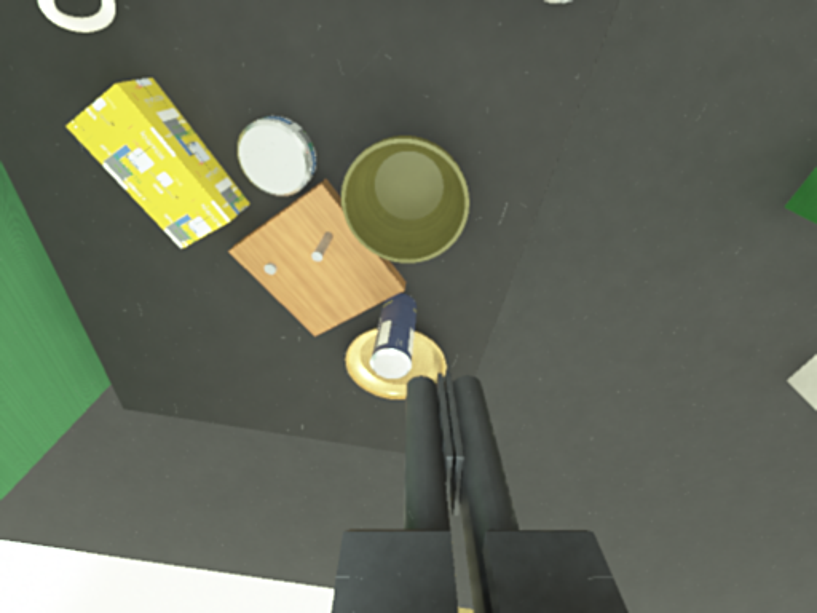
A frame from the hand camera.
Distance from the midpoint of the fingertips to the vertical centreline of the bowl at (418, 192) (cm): 7.1 cm
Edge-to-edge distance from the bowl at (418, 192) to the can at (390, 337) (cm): 9.2 cm
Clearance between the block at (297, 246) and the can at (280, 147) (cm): 1.0 cm
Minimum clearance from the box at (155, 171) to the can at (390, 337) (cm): 23.1 cm
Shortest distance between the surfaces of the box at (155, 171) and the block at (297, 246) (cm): 3.1 cm
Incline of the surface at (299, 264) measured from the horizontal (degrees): 0 deg
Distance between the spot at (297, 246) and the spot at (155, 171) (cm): 17.7 cm
